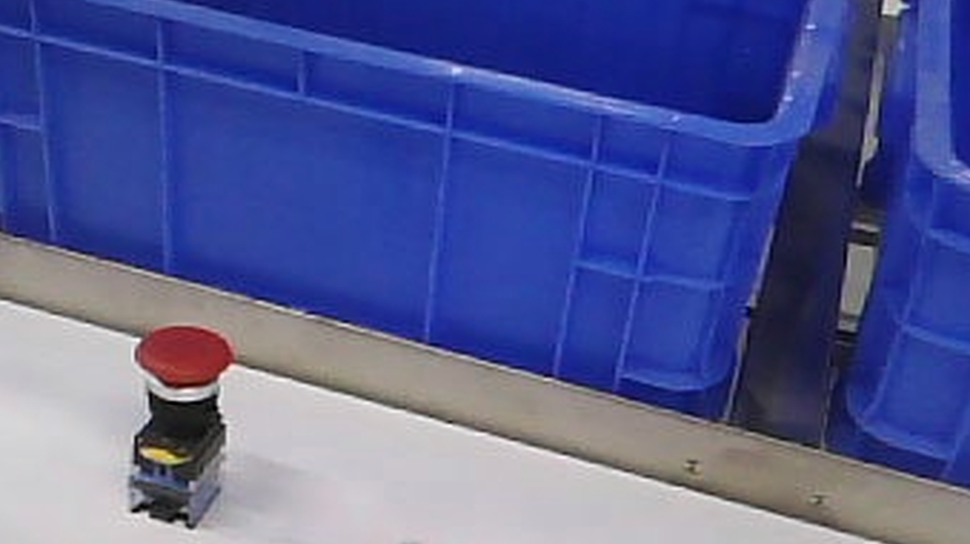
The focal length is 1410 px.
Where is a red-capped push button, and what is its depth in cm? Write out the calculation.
Pixel: (184, 356)
Endpoints: (135, 357), (233, 357)
Size in the image = 233 − 135 = 98 px
Physical size ≈ 3.8 cm
Depth = focal length × physical size / size in the image = 1410 × 3.8 / 98 = 54.7 cm
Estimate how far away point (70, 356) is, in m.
0.693
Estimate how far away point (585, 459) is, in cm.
66.2
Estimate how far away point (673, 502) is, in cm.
63.8
